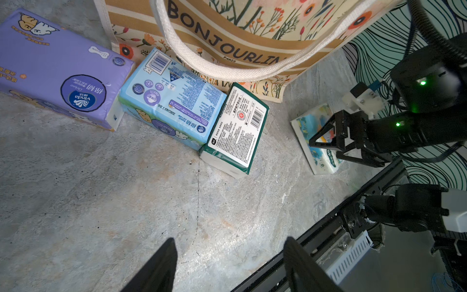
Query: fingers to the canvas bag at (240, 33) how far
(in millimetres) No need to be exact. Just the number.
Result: 221
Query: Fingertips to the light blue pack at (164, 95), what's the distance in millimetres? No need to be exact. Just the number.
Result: 220
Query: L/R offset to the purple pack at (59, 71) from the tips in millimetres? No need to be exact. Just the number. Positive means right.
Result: -212
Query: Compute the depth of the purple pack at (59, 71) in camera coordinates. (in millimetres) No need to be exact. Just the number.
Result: 202
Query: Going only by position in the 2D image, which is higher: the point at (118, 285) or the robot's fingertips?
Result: the robot's fingertips
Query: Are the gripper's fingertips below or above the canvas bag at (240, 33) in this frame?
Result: below
